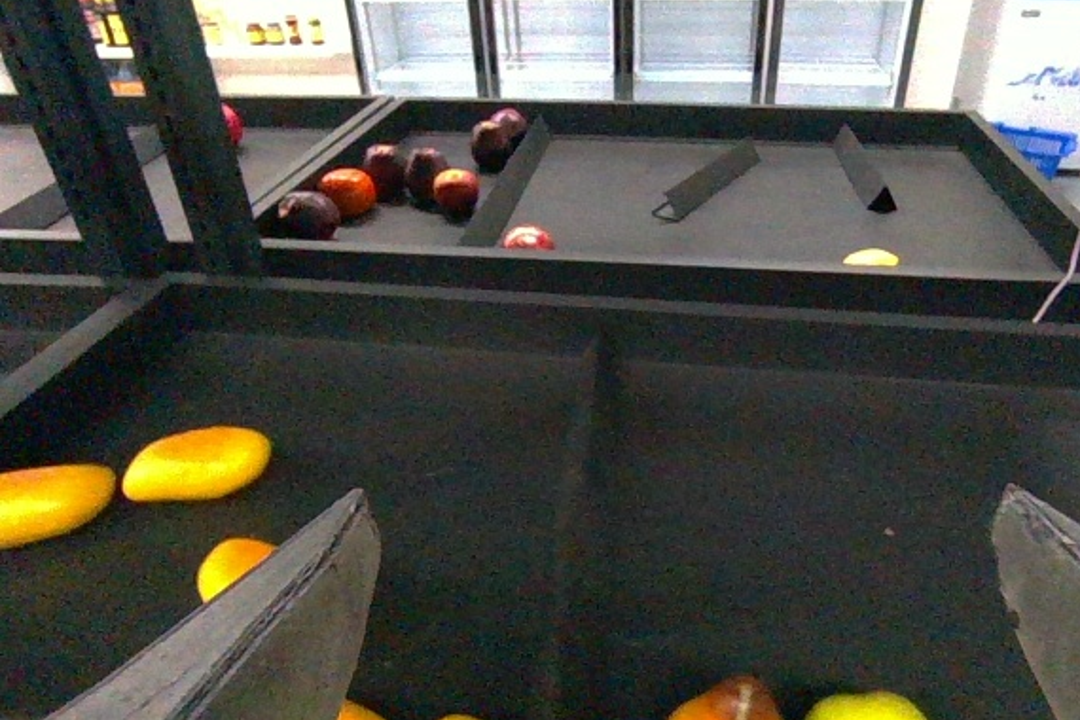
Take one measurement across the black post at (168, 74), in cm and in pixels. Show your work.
Physical span ≈ 6.6 cm
Opposite edges: (145, 81), (209, 63)
Span in pixels = √((209 − 145)² + (81 − 63)²) = 66 px
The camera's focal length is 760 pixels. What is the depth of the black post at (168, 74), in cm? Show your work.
Distance = focal length × physical span / span in pixels = 760 × 6.6 / 66 = 76.0 cm
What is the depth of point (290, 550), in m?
0.084
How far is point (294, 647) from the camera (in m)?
0.078
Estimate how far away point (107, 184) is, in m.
0.854
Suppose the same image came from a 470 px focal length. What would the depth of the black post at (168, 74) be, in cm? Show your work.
Distance = focal length × physical span / span in pixels = 470 × 6.6 / 66 = 47.0 cm
